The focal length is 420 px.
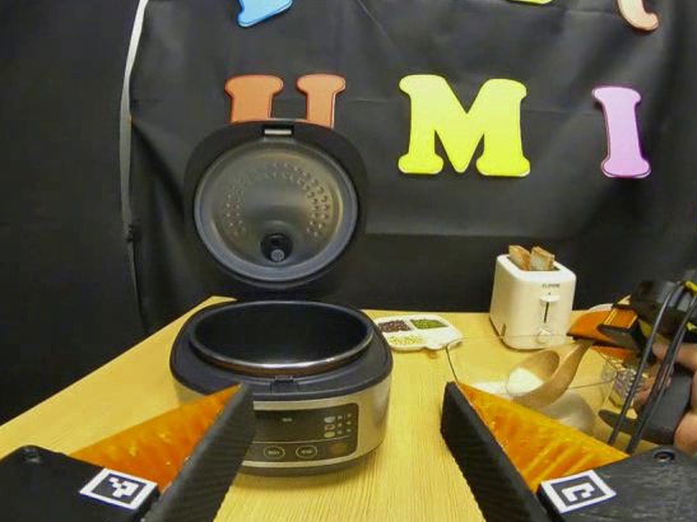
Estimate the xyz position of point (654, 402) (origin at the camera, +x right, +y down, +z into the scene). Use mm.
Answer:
(237, 139, 237)

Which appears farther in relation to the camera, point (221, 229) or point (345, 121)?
point (345, 121)

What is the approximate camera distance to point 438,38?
2.900 ft

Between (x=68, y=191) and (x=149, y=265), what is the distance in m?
0.336

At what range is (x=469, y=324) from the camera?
32.63 inches

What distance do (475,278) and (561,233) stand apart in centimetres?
26.4

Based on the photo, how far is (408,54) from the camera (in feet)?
2.960

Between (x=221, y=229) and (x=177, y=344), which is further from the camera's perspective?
(x=221, y=229)

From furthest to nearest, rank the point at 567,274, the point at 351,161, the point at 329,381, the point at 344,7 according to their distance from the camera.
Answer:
the point at 344,7
the point at 567,274
the point at 351,161
the point at 329,381

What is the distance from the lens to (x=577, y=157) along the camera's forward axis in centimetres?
90.1

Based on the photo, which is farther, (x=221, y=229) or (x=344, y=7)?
(x=344, y=7)

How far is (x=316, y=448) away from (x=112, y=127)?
100.5cm

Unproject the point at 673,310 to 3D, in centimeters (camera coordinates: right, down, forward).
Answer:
(26.3, 5.6, 25.4)

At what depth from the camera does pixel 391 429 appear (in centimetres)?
45.4

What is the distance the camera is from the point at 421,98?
0.921m

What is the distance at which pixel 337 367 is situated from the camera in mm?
366

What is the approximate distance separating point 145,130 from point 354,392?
1.001 metres

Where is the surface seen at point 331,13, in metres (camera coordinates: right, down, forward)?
(-0.053, -0.743, 0.896)

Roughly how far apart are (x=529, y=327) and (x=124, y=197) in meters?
1.055

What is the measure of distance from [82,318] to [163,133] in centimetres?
60.7

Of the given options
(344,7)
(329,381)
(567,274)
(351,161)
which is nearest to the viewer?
(329,381)

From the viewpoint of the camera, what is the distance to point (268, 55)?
3.050ft

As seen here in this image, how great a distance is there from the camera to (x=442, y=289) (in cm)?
100.1
